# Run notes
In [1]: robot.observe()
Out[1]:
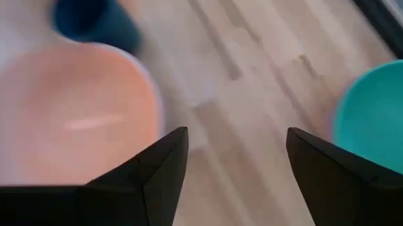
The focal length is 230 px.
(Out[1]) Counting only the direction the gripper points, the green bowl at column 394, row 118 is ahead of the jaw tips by 16.0cm.
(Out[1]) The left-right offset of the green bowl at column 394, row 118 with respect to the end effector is 21.0cm right.
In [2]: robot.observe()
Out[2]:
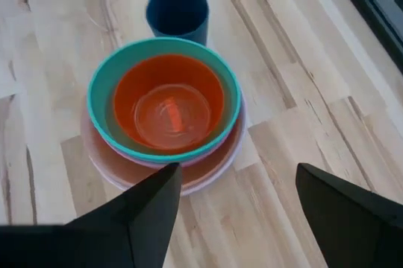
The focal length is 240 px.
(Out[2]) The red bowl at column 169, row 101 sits 21.9cm from the gripper's fingertips.
